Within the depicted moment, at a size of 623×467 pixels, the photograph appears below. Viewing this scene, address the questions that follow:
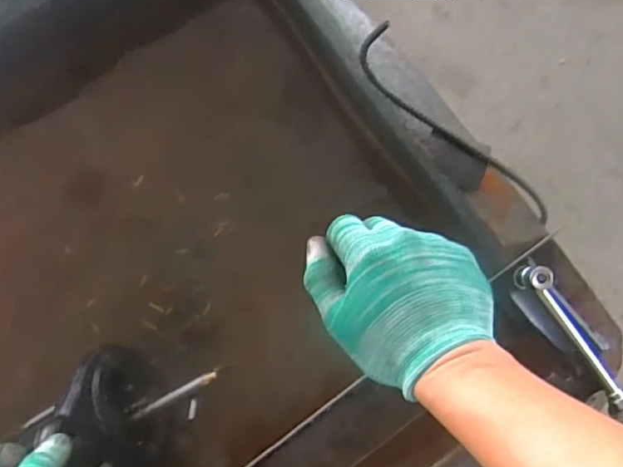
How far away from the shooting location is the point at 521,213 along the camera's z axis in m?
0.417

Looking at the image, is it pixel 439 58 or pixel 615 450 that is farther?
pixel 439 58

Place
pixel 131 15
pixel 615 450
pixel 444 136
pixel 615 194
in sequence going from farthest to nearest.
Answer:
1. pixel 615 194
2. pixel 131 15
3. pixel 444 136
4. pixel 615 450

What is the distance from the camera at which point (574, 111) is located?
117.5 cm

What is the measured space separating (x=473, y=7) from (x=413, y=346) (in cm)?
111.0

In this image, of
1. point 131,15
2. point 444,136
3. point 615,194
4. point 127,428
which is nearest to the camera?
point 444,136

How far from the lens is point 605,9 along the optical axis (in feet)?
3.904

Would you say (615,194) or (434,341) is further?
(615,194)

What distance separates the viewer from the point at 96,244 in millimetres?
610

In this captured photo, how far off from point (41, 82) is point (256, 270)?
0.297 meters

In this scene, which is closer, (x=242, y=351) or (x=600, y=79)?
(x=242, y=351)

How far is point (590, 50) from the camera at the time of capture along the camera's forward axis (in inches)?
47.18

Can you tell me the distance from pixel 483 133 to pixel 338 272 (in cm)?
91.3

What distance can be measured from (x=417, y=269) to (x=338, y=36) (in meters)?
0.230

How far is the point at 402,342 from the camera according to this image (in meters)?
0.324

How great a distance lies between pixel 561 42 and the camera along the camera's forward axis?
3.905ft

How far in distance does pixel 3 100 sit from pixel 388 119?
15.85 inches

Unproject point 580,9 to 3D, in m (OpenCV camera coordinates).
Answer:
(0.622, -0.518, 1.195)

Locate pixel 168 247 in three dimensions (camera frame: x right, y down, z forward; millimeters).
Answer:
(-161, 16, 622)

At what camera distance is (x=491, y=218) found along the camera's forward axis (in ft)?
1.364

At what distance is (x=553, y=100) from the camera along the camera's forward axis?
1.186m

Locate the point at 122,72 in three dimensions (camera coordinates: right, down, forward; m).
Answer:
(-0.209, -0.179, 0.619)

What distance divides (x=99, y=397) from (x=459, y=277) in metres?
0.337
